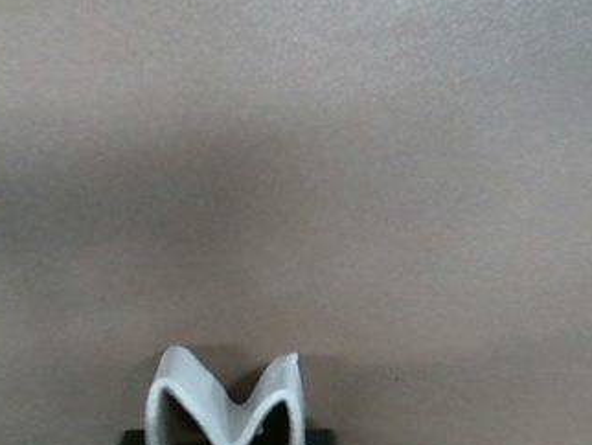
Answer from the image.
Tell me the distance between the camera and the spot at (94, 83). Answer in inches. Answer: 5.7 inches.
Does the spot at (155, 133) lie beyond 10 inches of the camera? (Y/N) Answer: N.
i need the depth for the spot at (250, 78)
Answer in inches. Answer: 5.7 inches.
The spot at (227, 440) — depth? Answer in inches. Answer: 5.8 inches.
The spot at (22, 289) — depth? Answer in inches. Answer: 6.0 inches.
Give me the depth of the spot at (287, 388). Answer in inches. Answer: 5.8 inches.
